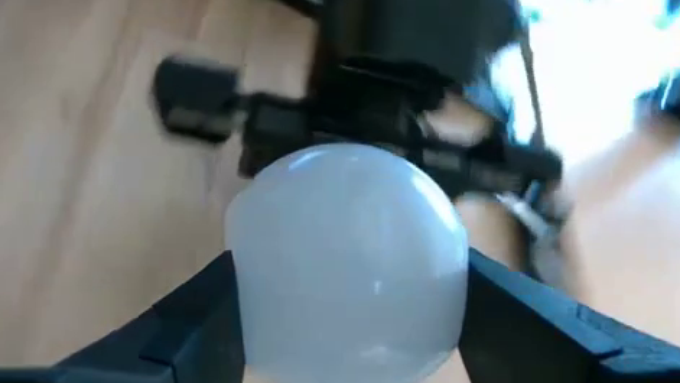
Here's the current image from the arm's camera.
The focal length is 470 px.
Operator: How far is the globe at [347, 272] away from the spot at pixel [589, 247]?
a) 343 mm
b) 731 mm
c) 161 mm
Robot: b) 731 mm
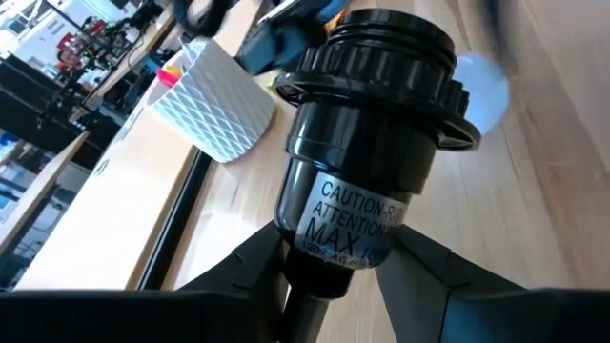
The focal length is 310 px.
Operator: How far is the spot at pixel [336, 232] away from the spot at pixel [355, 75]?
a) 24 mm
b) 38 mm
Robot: b) 38 mm
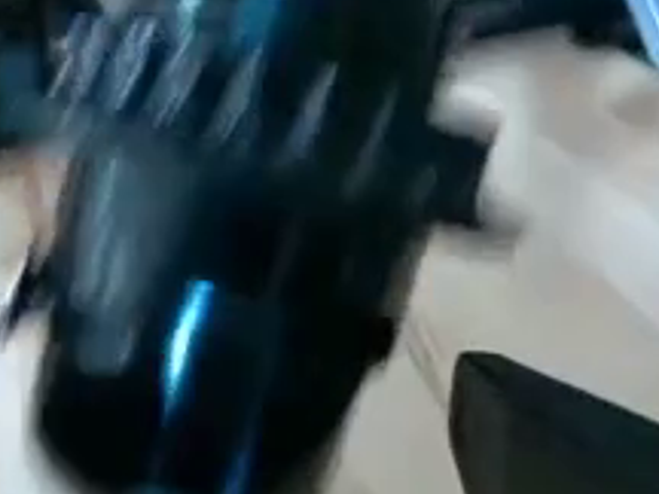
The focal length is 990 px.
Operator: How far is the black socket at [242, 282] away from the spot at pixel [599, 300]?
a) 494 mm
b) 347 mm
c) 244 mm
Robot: b) 347 mm
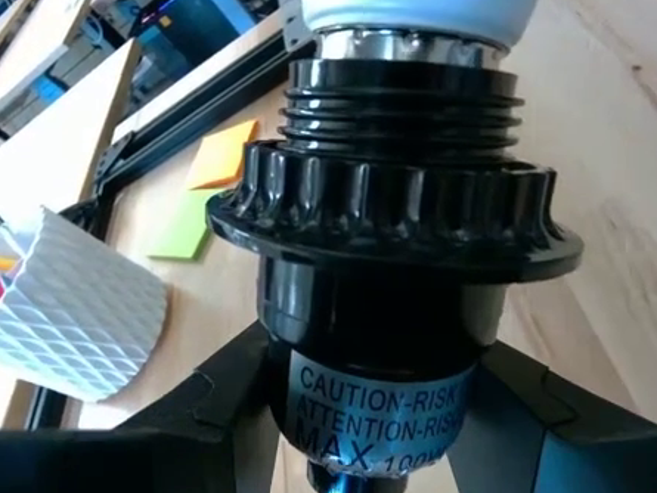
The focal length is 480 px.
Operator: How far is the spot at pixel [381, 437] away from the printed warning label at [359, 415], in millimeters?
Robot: 5 mm
